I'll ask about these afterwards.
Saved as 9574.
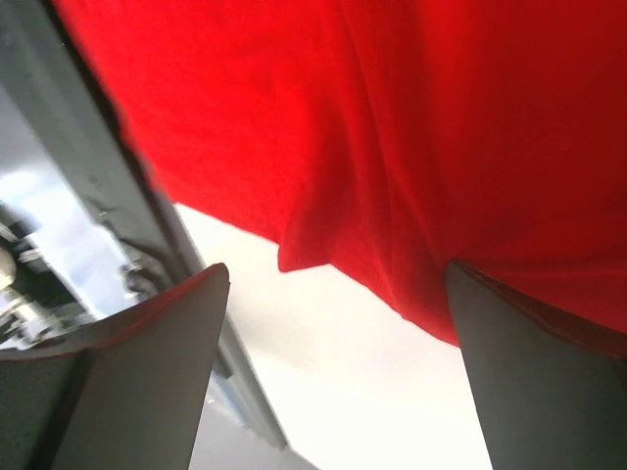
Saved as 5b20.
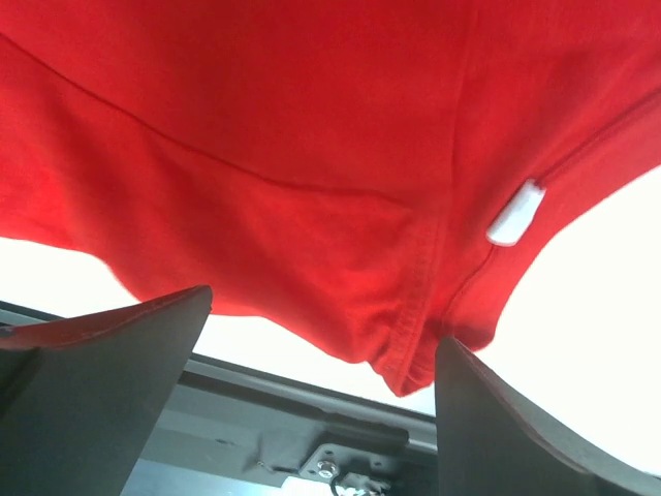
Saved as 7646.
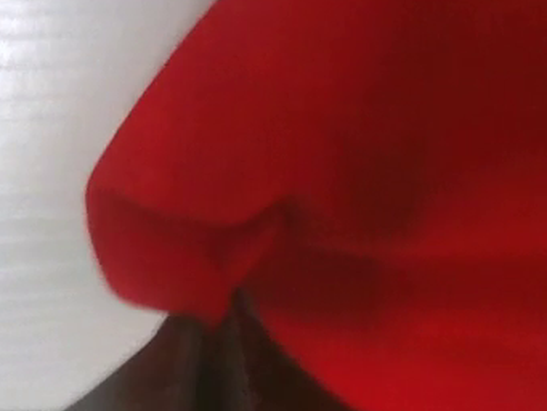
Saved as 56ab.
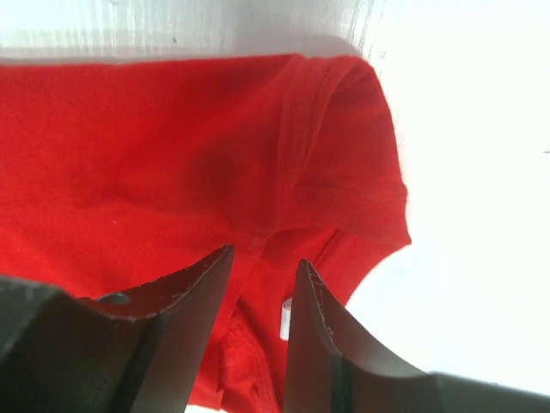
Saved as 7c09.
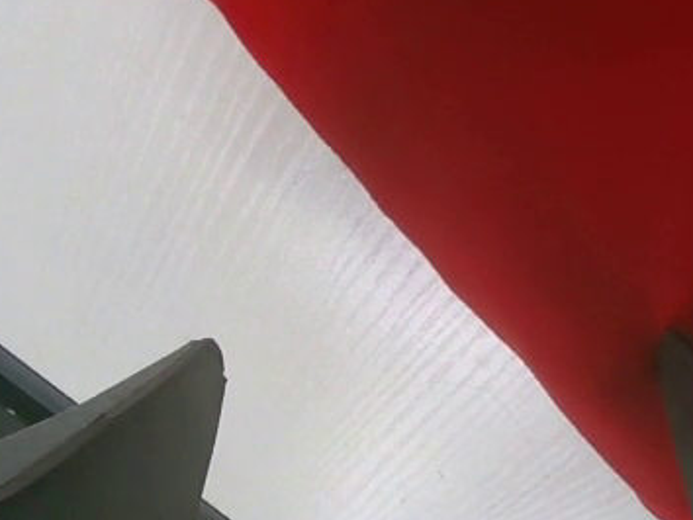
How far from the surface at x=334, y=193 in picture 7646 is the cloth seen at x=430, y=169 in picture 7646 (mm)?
20 mm
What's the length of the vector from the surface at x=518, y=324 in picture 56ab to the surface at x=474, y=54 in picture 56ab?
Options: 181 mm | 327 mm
181 mm
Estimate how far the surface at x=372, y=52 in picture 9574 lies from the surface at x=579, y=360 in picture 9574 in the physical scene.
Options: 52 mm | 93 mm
93 mm
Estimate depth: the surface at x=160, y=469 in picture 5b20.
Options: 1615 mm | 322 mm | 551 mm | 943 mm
322 mm
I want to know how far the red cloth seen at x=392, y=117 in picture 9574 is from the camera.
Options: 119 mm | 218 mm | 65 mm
119 mm
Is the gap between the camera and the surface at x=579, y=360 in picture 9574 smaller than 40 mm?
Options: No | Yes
No
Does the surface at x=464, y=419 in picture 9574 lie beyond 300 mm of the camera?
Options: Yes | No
No
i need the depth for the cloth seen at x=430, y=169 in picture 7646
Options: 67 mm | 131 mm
131 mm
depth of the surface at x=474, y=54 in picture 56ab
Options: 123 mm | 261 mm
123 mm
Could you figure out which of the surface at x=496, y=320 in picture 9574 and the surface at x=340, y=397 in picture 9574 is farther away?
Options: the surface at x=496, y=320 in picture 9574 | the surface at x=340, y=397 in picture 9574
the surface at x=340, y=397 in picture 9574
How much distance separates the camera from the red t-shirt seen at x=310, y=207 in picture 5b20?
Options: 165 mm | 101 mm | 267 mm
165 mm
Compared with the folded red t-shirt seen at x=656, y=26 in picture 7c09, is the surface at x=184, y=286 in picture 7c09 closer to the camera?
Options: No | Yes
No
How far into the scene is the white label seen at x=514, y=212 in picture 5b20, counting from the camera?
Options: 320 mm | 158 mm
158 mm
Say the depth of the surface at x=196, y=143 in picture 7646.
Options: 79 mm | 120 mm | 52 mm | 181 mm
120 mm
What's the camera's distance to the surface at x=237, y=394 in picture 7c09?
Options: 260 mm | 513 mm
260 mm
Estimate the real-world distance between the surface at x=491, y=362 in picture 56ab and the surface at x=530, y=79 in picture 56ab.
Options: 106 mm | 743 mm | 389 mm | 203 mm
203 mm
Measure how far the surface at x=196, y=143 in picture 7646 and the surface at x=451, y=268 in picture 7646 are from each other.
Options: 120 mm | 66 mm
66 mm
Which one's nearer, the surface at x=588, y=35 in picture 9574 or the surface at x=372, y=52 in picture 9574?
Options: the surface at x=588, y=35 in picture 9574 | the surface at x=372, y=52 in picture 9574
the surface at x=588, y=35 in picture 9574
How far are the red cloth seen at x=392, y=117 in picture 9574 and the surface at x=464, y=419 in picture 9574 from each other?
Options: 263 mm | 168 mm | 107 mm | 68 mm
168 mm
